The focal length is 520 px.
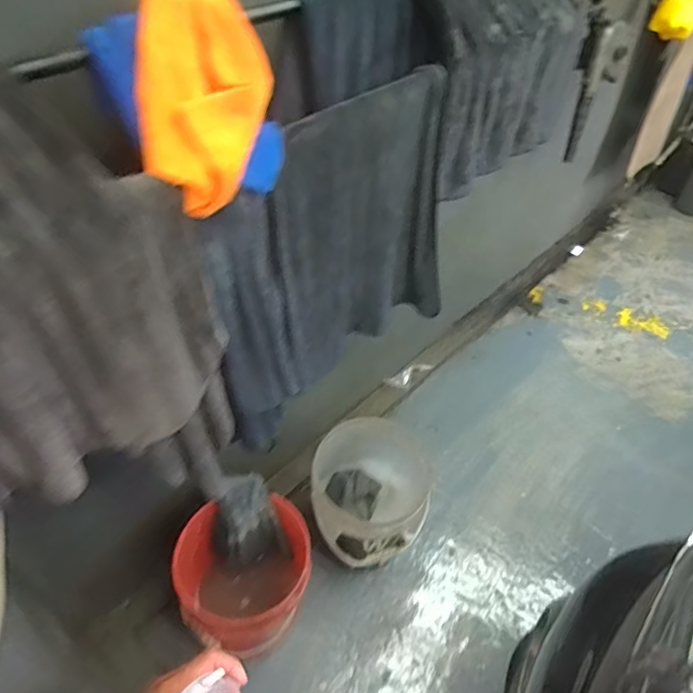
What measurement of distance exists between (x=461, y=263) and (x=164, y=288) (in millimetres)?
1511

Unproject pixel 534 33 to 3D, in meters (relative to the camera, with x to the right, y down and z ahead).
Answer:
(0.362, -0.604, 1.004)

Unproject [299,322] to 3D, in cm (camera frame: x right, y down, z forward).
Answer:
(-8.2, -4.2, 90.6)

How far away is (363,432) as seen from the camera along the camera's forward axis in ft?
5.29

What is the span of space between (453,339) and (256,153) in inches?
70.22

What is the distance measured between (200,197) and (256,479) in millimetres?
895

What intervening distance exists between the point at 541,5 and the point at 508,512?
1483mm

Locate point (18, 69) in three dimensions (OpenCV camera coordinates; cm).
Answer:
(-30.9, -26.1, 49.1)

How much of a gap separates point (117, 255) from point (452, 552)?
149.0cm

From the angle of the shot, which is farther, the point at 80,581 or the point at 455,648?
the point at 455,648

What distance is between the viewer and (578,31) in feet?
3.62

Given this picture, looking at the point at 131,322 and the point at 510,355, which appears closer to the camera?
the point at 131,322

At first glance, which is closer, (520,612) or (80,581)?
(80,581)

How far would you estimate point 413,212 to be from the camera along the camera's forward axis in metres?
1.00

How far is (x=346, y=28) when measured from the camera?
78.5 centimetres

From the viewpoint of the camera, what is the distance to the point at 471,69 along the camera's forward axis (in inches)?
35.27

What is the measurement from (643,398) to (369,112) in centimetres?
198.7

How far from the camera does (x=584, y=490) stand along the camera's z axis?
1.90 meters

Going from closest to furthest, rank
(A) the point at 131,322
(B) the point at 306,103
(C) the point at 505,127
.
1. (A) the point at 131,322
2. (B) the point at 306,103
3. (C) the point at 505,127

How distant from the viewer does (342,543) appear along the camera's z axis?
139.3cm

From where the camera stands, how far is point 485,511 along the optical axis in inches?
71.20

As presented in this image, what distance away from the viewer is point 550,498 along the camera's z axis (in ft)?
6.07

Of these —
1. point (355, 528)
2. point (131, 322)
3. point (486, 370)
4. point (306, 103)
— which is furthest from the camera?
point (486, 370)
